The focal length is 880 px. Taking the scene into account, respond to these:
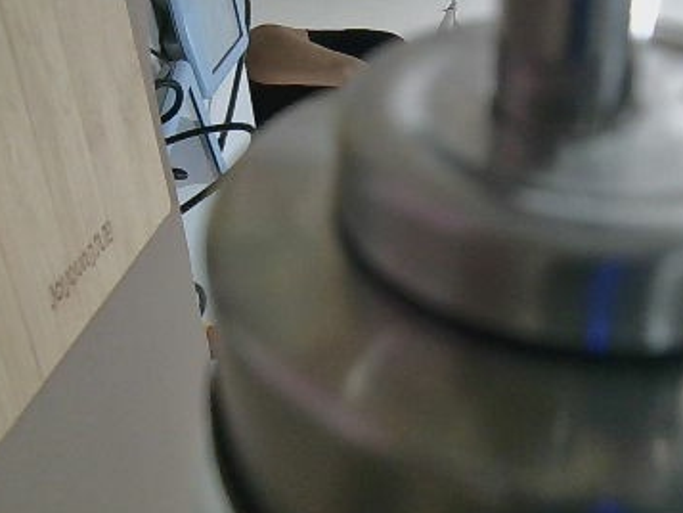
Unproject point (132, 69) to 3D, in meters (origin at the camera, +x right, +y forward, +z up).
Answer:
(-0.104, 0.451, 0.094)

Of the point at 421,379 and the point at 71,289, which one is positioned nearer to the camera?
the point at 421,379

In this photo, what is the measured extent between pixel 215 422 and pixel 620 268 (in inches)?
3.35

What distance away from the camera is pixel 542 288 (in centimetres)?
16.1

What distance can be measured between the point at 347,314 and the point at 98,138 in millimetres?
269

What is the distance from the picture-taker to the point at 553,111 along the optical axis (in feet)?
0.611

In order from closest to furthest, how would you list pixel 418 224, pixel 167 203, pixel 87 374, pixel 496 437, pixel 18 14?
pixel 496 437, pixel 418 224, pixel 18 14, pixel 87 374, pixel 167 203

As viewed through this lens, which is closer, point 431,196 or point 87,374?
point 431,196

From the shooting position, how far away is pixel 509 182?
0.177m

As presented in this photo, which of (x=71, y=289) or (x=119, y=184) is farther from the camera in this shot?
(x=119, y=184)

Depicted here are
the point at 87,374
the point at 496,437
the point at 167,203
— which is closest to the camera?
the point at 496,437

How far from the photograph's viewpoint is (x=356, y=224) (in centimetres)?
18.0

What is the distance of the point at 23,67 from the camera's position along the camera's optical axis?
34.1cm

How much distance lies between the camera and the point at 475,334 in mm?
163

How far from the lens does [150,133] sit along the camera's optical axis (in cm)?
46.9

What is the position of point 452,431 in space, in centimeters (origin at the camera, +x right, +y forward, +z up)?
(1.8, 14.5, -2.9)

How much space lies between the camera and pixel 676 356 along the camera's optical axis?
0.528ft

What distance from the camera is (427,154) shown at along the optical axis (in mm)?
185

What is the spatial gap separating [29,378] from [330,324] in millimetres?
197

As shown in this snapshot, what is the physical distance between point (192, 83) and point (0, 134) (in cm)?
55.3

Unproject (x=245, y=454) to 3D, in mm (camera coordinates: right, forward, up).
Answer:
(-18, 168, -37)

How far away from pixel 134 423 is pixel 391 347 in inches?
12.75

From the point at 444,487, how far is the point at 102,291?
0.280m
